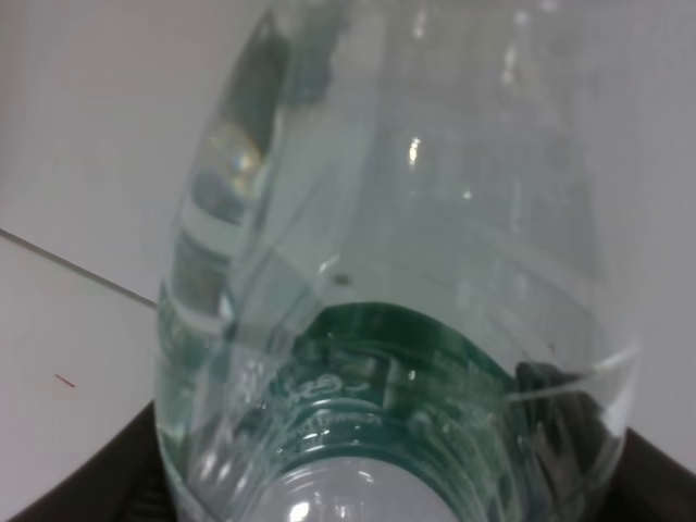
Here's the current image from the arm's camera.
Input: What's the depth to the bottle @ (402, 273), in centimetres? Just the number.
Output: 28.3
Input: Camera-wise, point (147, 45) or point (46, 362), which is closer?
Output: point (147, 45)
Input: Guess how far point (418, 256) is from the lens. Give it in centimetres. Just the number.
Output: 28.0
